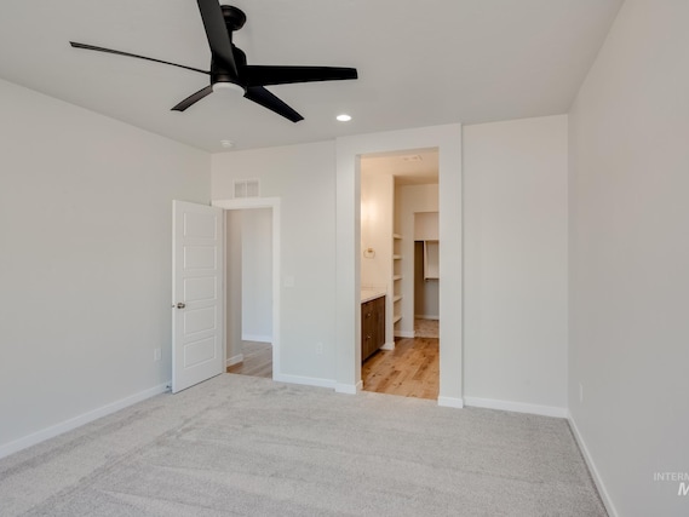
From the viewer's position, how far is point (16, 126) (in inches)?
111

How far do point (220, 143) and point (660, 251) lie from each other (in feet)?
13.2

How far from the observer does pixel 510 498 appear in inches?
84.3

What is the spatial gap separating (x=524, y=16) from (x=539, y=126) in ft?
5.24

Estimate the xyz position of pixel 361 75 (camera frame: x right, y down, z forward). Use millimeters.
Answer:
(121, -1280, 2576)

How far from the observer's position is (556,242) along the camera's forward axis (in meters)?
3.25

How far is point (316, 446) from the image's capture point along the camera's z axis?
278cm

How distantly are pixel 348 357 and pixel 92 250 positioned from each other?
8.53ft

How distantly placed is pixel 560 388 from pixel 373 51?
316 cm

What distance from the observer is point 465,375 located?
3549 mm

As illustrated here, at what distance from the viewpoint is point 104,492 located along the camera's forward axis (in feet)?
7.51

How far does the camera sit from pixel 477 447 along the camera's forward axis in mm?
2719

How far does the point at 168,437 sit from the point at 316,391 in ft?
4.81

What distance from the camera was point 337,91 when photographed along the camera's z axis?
9.16ft

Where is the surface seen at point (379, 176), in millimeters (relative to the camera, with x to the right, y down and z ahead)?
(580, -1346, 6012)

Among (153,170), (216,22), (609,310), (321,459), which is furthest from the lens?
(153,170)

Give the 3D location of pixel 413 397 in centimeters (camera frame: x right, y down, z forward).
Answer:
(70, 142, 372)

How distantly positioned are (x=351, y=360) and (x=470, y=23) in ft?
10.1

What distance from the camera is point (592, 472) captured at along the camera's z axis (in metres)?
2.29

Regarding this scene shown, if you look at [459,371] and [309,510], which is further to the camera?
[459,371]

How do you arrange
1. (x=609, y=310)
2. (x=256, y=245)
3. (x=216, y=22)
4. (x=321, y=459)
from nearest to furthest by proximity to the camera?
(x=216, y=22)
(x=609, y=310)
(x=321, y=459)
(x=256, y=245)

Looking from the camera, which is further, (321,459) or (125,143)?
(125,143)

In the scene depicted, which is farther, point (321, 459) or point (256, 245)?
point (256, 245)
